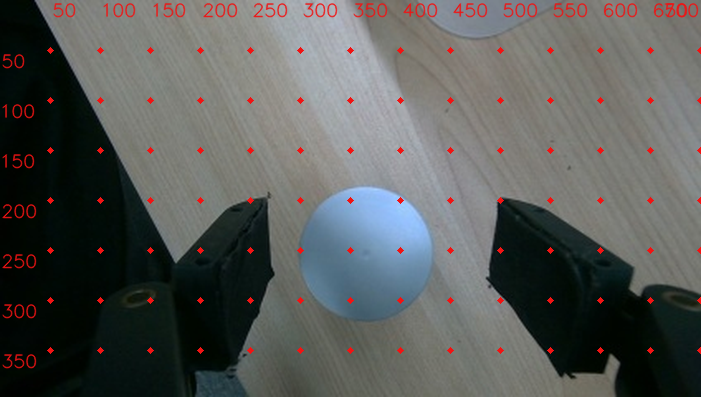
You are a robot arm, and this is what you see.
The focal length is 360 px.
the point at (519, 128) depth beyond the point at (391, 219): 2.2 inches
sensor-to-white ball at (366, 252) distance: 4.2 inches
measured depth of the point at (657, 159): 6.4 inches
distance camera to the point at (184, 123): 6.4 inches
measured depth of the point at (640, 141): 6.4 inches
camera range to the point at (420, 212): 6.3 inches
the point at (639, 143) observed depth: 6.4 inches
